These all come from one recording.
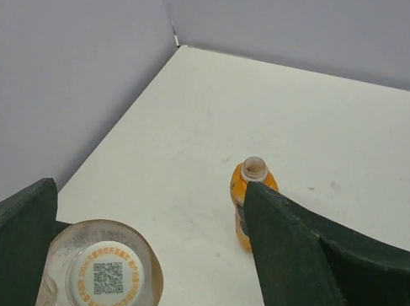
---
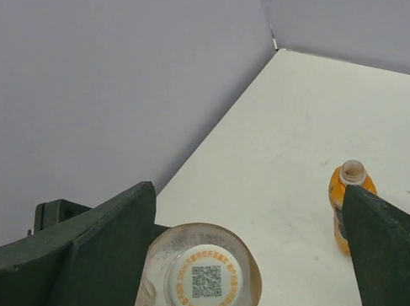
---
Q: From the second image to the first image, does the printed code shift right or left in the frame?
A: left
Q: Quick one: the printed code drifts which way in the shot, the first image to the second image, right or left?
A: right
